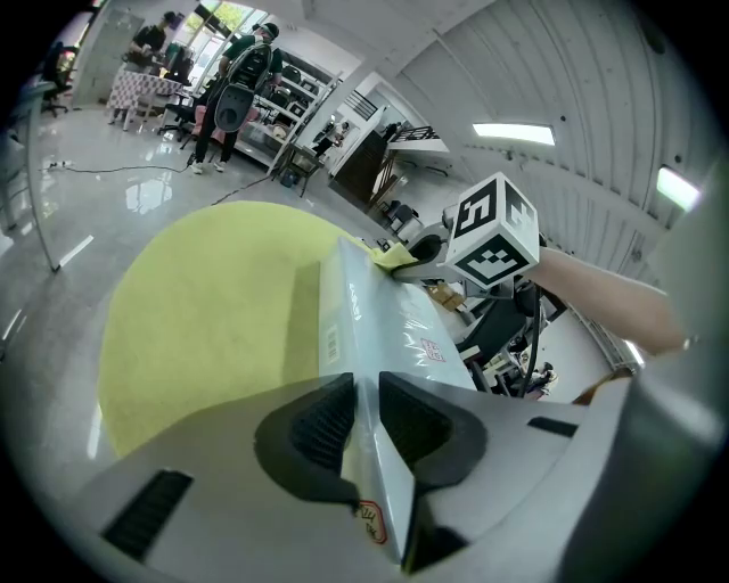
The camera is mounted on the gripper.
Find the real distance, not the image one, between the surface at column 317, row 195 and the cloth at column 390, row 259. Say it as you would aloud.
Three thousand six hundred six millimetres.

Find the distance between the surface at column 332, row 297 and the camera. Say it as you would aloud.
One hundred eighty millimetres.

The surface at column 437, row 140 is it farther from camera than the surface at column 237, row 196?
Yes.

